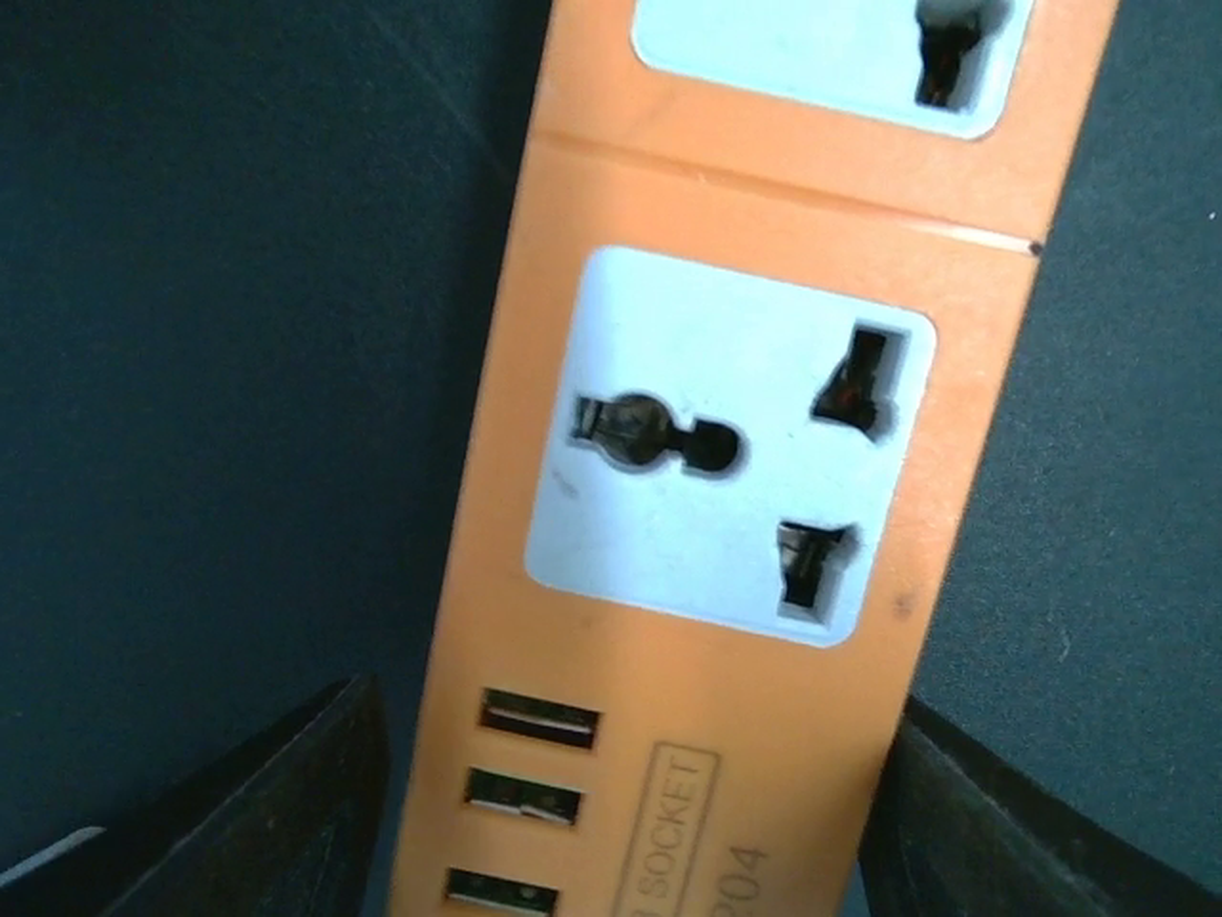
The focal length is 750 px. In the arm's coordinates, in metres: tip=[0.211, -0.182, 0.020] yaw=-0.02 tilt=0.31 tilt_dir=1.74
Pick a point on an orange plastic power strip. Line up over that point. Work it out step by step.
Orange plastic power strip: pixel (764, 197)
Going straight down, the gripper lands at: (617, 722)
Error right in the image ≈ 0.015 m
Error up in the image ≈ 0.061 m
Image right, in the arm's axes = (cos(yaw), sin(yaw)) = (cos(-0.02), sin(-0.02)) = (1.000, -0.020)
Image up, in the arm's axes = (-sin(yaw), cos(yaw)) = (0.020, 1.000)
Move = error right × image right + error up × image up = 0.015 × (1.000, -0.020) + 0.061 × (0.020, 1.000) = (0.016, 0.061) m
Goal = tip + move = (0.211, -0.182) + (0.016, 0.061) = (0.227, -0.121) m
Distance to move = √(0.016² + 0.061²) = 0.063 m
Already lined up (within 0.02 m)? 0.063 ≥ 0.02, so no
